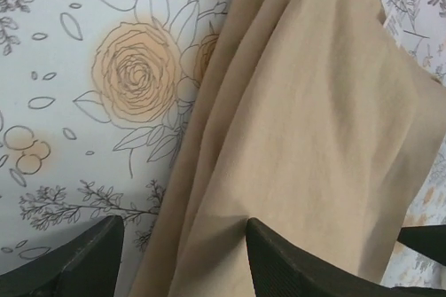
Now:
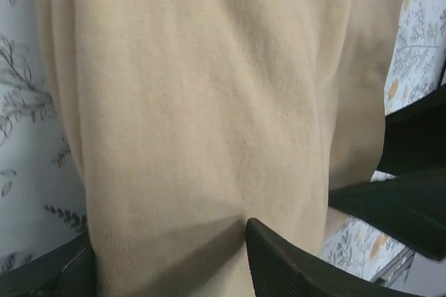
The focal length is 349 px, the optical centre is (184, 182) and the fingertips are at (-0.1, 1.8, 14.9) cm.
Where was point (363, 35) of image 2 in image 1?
[407, 161]
